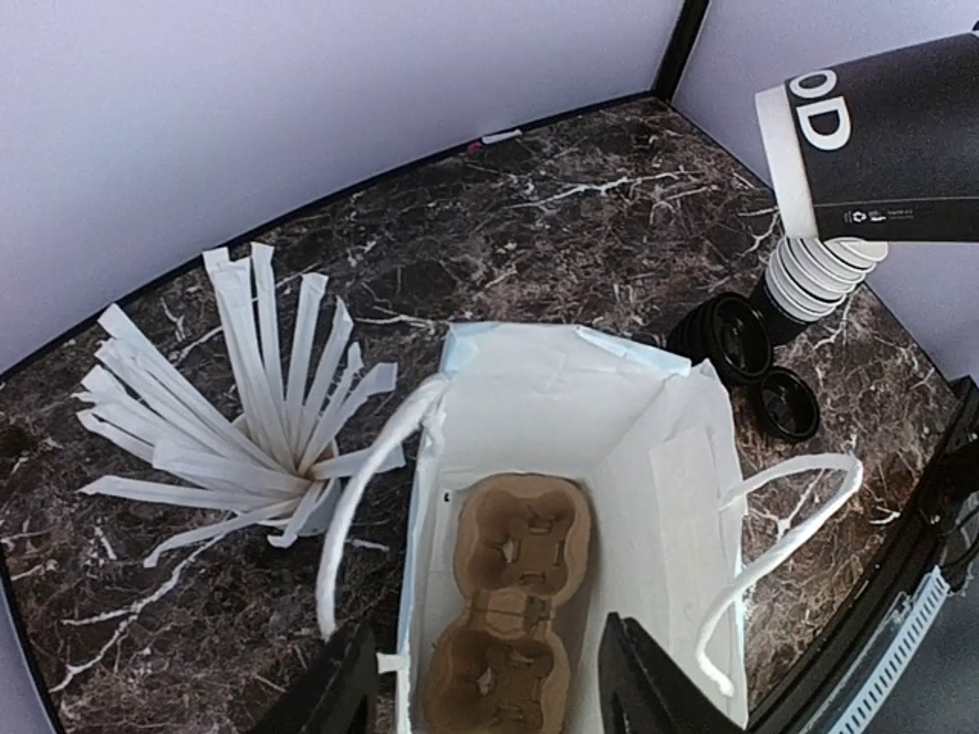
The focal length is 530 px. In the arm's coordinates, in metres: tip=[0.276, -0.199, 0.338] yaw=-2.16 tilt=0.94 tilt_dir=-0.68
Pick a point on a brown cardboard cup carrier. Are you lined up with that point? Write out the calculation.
Brown cardboard cup carrier: at (500, 669)
Spot straight below the gripper: (441, 642)
Error right in the picture ≈ 0.046 m
Error up in the picture ≈ -0.022 m
Picture right, in the arm's axes = (cos(yaw), sin(yaw)) = (cos(-2.16), sin(-2.16)) = (-0.556, -0.831)
Picture up, in the arm's axes = (-sin(yaw), cos(yaw)) = (0.831, -0.556)
Move = error right × picture right + error up × picture up = 0.046 × (-0.556, -0.831) + (-0.022) × (0.831, -0.556) = (-0.044, -0.026) m
Target = tip + move = (0.276, -0.199) + (-0.044, -0.026) = (0.232, -0.225) m
Length of the move = √((-0.044)² + (-0.026)²) = 0.051 m
Lined up (within 0.02 m)? 0.051 ≥ 0.02, so no
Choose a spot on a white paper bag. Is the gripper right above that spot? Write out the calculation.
White paper bag: at (609, 413)
Spot straight below the gripper: (441, 642)
Error right in the picture ≈ 0.084 m
Error up in the picture ≈ 0.116 m
Picture right, in the arm's axes = (cos(yaw), sin(yaw)) = (cos(-2.16), sin(-2.16)) = (-0.556, -0.831)
Picture up, in the arm's axes = (-sin(yaw), cos(yaw)) = (0.831, -0.556)
Move = error right × picture right + error up × picture up = 0.084 × (-0.556, -0.831) + 0.116 × (0.831, -0.556) = (0.050, -0.134) m
Target = tip + move = (0.276, -0.199) + (0.050, -0.134) = (0.326, -0.333) m
Length of the move = √(0.050² + (-0.134)²) = 0.143 m
Lined up (within 0.02 m)? 0.143 ≥ 0.02, so no
